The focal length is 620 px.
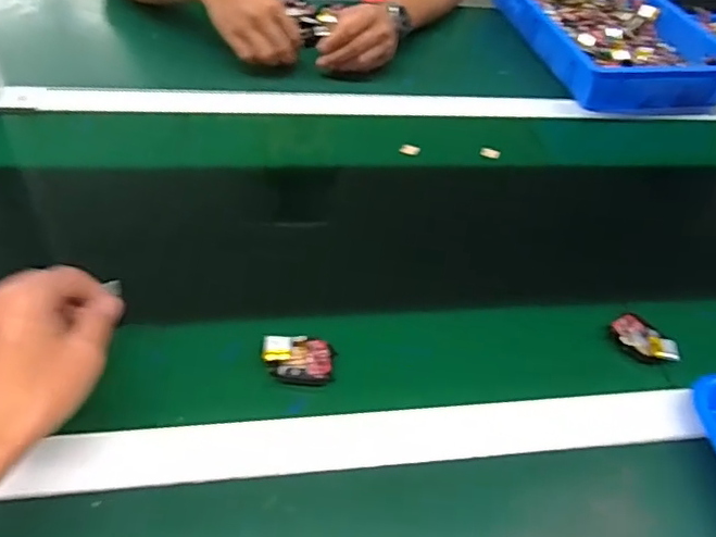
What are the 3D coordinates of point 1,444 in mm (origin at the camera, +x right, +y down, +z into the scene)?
(-183, 90, 329)

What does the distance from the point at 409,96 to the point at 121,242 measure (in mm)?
436

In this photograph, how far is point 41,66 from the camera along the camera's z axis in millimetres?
820

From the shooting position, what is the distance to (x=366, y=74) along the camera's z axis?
80.3 centimetres

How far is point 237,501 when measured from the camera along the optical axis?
0.406 m

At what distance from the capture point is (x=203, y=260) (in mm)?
920

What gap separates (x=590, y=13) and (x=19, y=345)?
879mm

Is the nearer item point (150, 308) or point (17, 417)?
point (17, 417)

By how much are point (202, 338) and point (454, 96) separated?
0.496 metres

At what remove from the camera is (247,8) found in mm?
732

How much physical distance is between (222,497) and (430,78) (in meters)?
0.604

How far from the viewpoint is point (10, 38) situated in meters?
0.804

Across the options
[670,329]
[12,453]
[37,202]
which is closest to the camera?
[12,453]

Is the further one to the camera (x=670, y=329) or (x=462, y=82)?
(x=462, y=82)

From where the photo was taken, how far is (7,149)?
0.723 meters

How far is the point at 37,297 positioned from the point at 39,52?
58.1 centimetres

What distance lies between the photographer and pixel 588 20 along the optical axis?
90.6 cm

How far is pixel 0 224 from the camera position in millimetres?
755

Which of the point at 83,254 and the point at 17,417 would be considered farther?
the point at 83,254

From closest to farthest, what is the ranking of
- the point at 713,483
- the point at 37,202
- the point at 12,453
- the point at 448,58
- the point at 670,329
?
the point at 12,453 < the point at 713,483 < the point at 670,329 < the point at 37,202 < the point at 448,58

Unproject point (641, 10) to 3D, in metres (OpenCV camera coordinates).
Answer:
(0.438, -0.399, 0.927)

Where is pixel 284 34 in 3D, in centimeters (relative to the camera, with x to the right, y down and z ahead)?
(-8.9, -28.2, 74.2)
